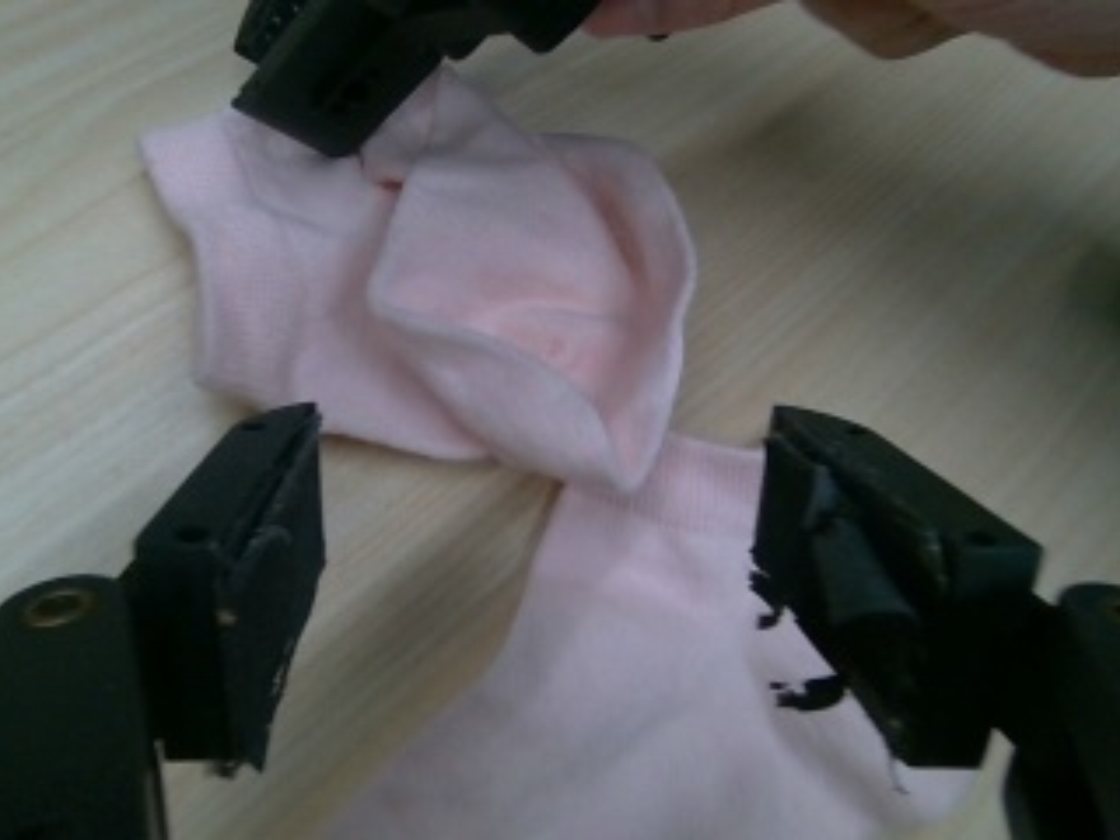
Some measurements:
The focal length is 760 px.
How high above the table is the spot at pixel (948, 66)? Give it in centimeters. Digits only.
0.0

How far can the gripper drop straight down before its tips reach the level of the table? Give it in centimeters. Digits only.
4.0

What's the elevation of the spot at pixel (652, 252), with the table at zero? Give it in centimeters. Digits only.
1.5

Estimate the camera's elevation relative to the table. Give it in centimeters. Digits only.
14.3

